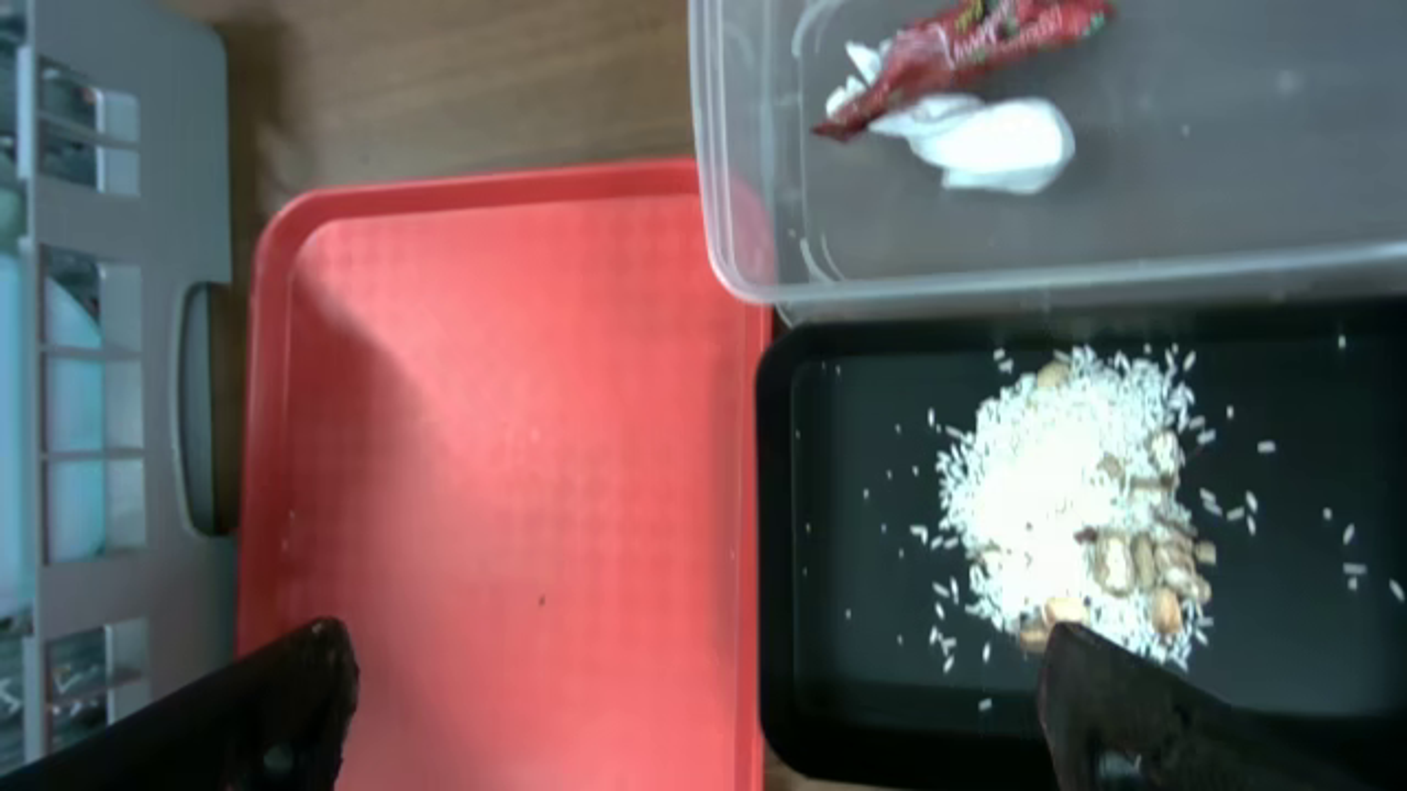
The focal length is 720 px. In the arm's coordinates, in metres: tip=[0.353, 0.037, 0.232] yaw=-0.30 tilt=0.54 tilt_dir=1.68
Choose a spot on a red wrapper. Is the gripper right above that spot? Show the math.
Red wrapper: pixel (983, 34)
Where the gripper would land: (822, 504)
Error right in the picture ≈ 0.070 m
Error up in the picture ≈ 0.200 m
Picture right, in the arm's axes = (cos(yaw), sin(yaw)) = (cos(-0.30), sin(-0.30)) = (0.955, -0.296)
Picture up, in the arm's axes = (-sin(yaw), cos(yaw)) = (0.296, 0.955)
Move = error right · picture right + error up · picture up = 0.070 · (0.955, -0.296) + 0.200 · (0.296, 0.955) = (0.126, 0.170) m
New position = tip + move = (0.353, 0.037) + (0.126, 0.170) = (0.479, 0.207) m
Length of the move = √(0.126² + 0.170²) = 0.212 m
Lined up (within 0.02 m)? 0.212 ≥ 0.02, so no
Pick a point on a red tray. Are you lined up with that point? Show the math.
Red tray: pixel (506, 343)
Where the gripper would land: (822, 504)
Error right in the picture ≈ -0.163 m
Error up in the picture ≈ 0.079 m
Picture right, in the arm's axes = (cos(yaw), sin(yaw)) = (cos(-0.30), sin(-0.30)) = (0.955, -0.296)
Picture up, in the arm's axes = (-sin(yaw), cos(yaw)) = (0.296, 0.955)
Move = error right · picture right + error up · picture up = -0.163 · (0.955, -0.296) + 0.079 · (0.296, 0.955) = (-0.132, 0.124) m
New position = tip + move = (0.353, 0.037) + (-0.132, 0.124) = (0.221, 0.161) m
Length of the move = √((-0.132)² + 0.124²) = 0.181 m
Lined up (within 0.02 m)? 0.181 ≥ 0.02, so no
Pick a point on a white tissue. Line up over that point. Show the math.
White tissue: pixel (999, 146)
Where the gripper would land: (822, 504)
Error right in the picture ≈ 0.073 m
Error up in the picture ≈ 0.145 m
Picture right, in the arm's axes = (cos(yaw), sin(yaw)) = (cos(-0.30), sin(-0.30)) = (0.955, -0.296)
Picture up, in the arm's axes = (-sin(yaw), cos(yaw)) = (0.296, 0.955)
Move = error right · picture right + error up · picture up = 0.073 · (0.955, -0.296) + 0.145 · (0.296, 0.955) = (0.113, 0.117) m
New position = tip + move = (0.353, 0.037) + (0.113, 0.117) = (0.466, 0.154) m
Length of the move = √(0.113² + 0.117²) = 0.163 m
Lined up before the move (within 0.02 m)? 0.163 ≥ 0.02, so no
